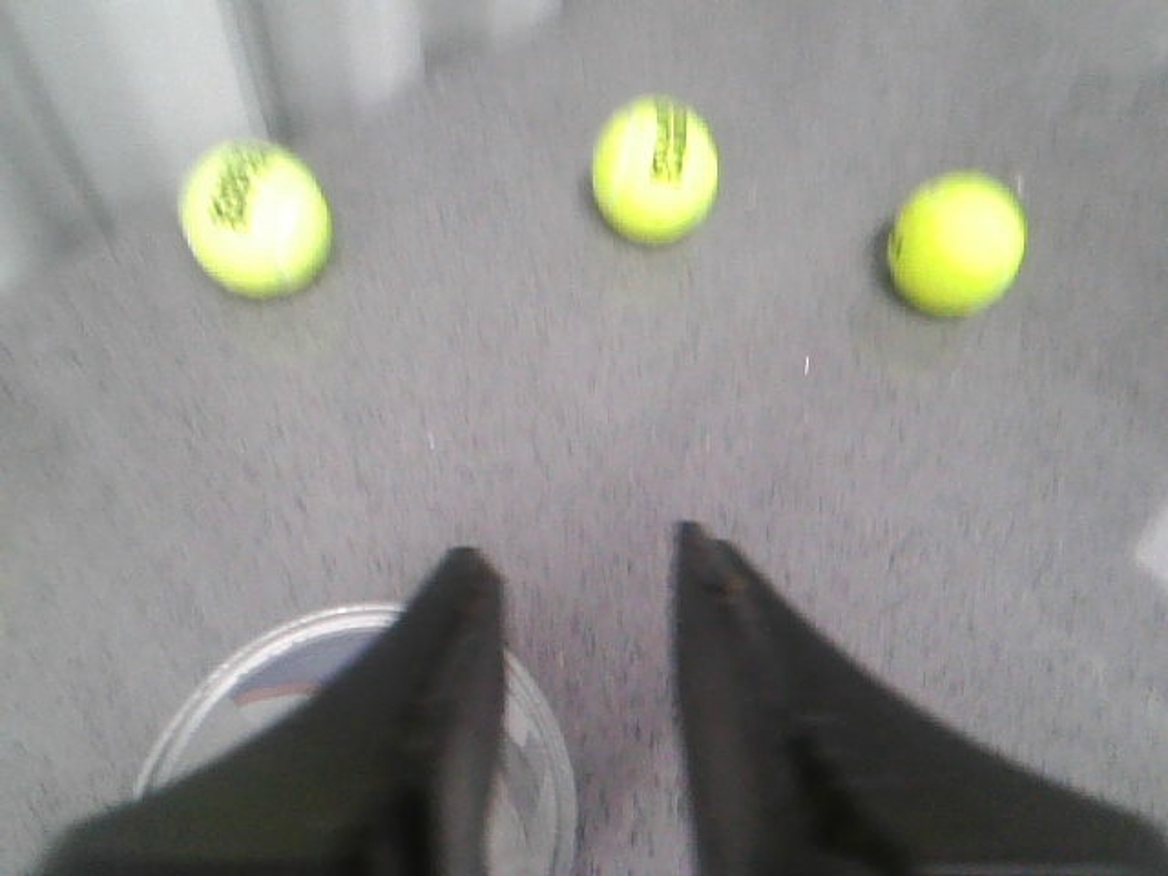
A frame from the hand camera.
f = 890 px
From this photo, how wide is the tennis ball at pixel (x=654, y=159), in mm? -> 65 mm
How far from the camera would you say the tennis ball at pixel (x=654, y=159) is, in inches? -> 18.0 in
